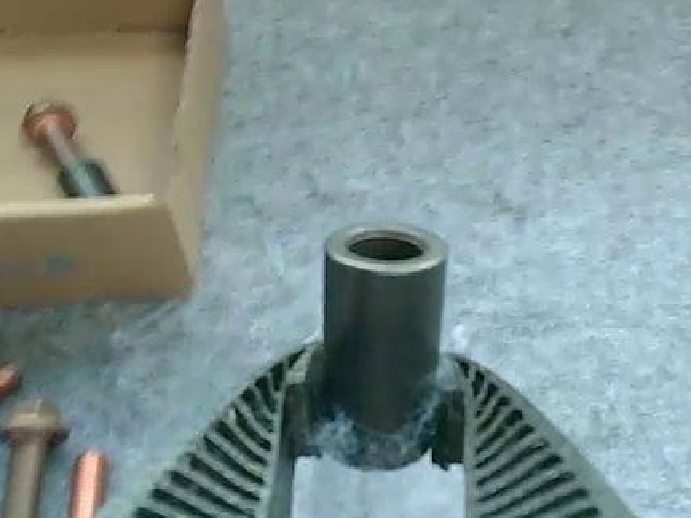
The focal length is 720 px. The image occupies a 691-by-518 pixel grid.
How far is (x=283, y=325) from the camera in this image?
25.8 centimetres

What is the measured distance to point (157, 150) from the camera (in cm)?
30.7

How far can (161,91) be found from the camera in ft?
1.07

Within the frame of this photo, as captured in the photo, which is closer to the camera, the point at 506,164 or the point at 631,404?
the point at 631,404

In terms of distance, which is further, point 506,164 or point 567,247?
point 506,164

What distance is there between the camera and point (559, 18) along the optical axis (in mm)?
347

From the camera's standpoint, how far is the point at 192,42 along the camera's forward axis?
0.27 metres

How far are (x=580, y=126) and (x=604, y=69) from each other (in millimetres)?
41

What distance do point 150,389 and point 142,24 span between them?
0.18 meters

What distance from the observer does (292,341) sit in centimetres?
25.5

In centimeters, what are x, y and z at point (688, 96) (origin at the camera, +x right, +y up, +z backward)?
(15.6, 7.4, -31.2)

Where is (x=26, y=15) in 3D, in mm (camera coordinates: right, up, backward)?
(-145, 112, -341)

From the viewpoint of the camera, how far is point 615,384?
0.782 ft

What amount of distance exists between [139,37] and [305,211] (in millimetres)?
132

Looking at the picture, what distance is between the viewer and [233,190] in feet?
0.97

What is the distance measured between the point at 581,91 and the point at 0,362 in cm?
25.6

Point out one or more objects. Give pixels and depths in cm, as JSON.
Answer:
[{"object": "box walls", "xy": [200, 53], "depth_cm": 28.3}, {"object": "upright black sleeve", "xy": [386, 310], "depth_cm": 10.1}]

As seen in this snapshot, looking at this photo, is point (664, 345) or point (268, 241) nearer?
point (664, 345)
